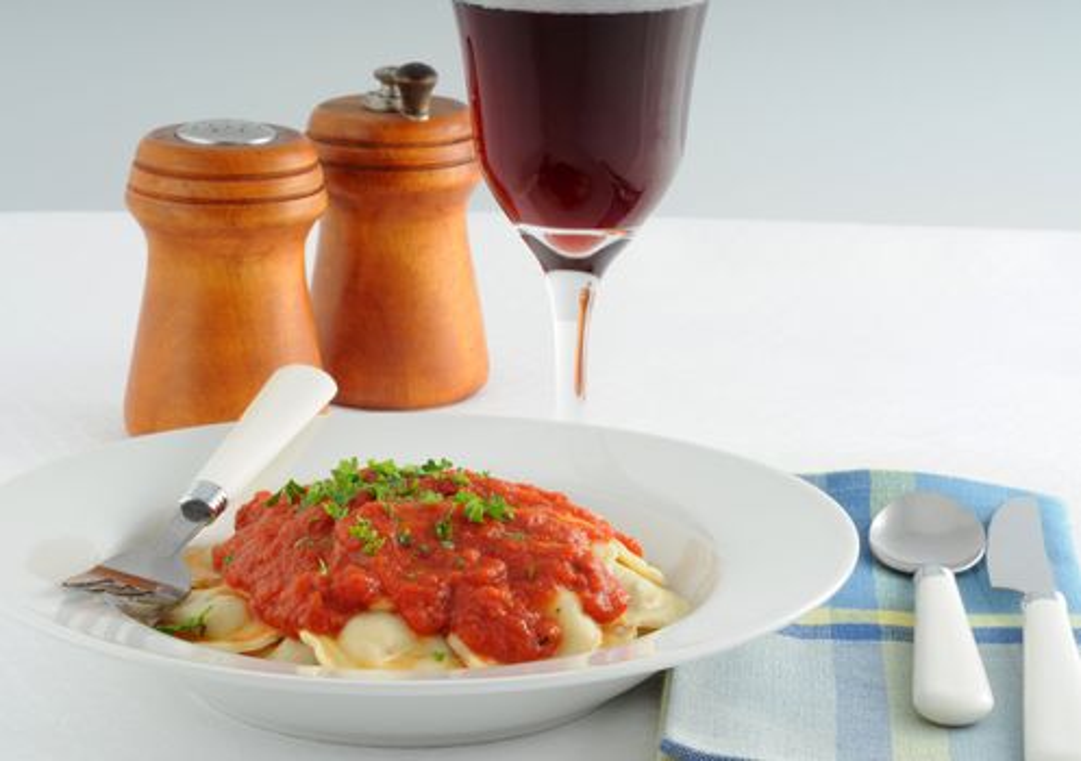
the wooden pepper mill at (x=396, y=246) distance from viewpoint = 1032mm
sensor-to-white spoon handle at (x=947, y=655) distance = 758mm
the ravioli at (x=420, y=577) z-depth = 767mm
